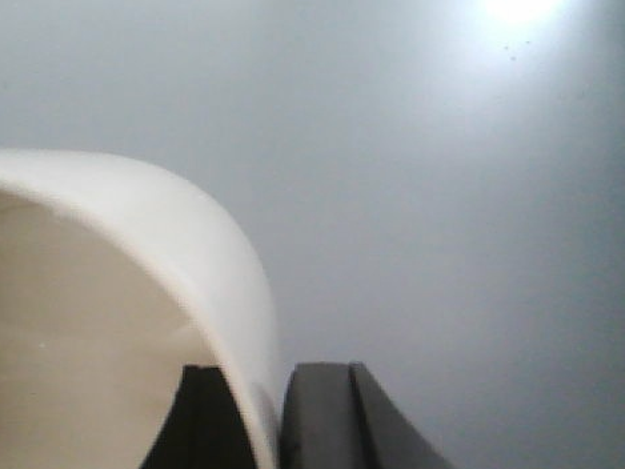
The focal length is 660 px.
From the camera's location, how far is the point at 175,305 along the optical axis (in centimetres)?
15.8

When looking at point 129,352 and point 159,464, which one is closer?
point 159,464

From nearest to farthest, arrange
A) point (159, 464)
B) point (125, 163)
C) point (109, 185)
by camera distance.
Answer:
point (159, 464), point (109, 185), point (125, 163)

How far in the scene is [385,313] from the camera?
1.15m

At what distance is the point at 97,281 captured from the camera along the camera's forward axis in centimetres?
16.0

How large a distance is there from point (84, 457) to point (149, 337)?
0.03 metres

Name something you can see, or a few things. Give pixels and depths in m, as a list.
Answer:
- white bin [47, 335]: 0.161 m

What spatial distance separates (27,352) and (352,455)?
105 millimetres

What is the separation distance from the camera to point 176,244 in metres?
0.11

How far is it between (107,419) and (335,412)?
88 millimetres

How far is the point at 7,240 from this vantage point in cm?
15.3

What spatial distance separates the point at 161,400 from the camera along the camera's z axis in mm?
160

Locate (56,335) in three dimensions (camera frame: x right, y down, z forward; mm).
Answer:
(-64, 25, 161)

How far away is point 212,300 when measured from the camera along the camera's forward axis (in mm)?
107

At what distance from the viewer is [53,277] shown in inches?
6.23

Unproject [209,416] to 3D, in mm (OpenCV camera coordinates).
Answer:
(-15, 27, 96)

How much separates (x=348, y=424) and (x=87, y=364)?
9.1 cm

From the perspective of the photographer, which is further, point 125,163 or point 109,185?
point 125,163
